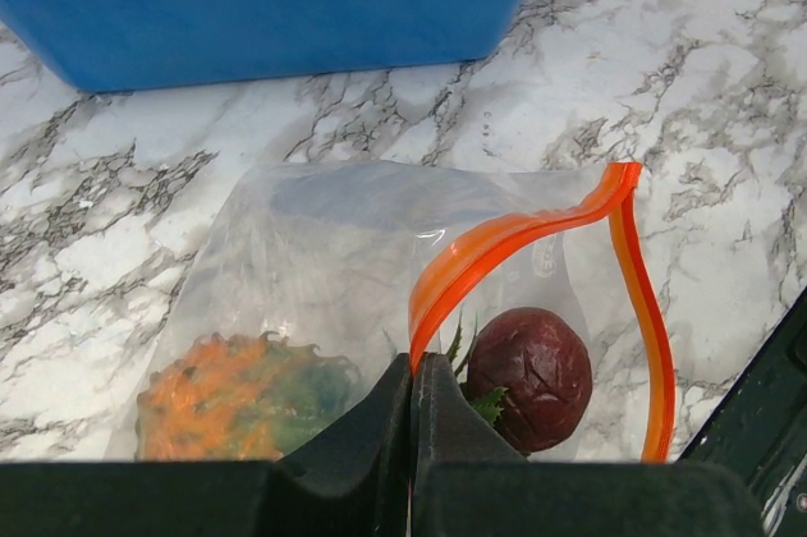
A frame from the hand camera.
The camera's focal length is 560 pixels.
[request] How much jaw opening does the dark red-brown round fruit require? Use cm.
[reply] The dark red-brown round fruit has a width of 5.7 cm.
[request] In terms of depth, which comes first from the camera: the dark red-brown round fruit or the blue bin?
[reply] Comparing the dark red-brown round fruit with the blue bin, the nearer to the camera is the dark red-brown round fruit.
